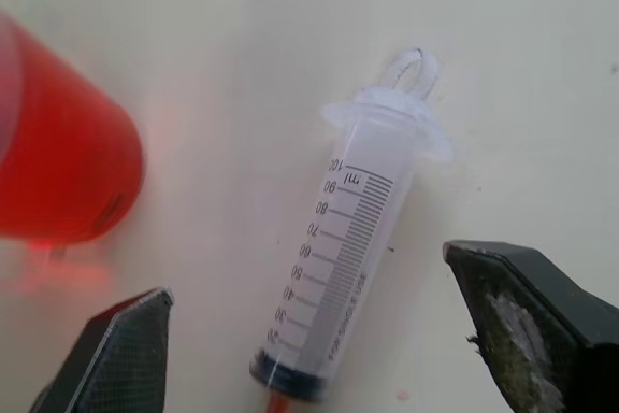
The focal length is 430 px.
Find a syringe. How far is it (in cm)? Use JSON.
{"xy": [388, 124], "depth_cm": 15.8}
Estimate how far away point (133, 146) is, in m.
0.198
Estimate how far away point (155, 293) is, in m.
0.097
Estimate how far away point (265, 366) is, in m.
0.168
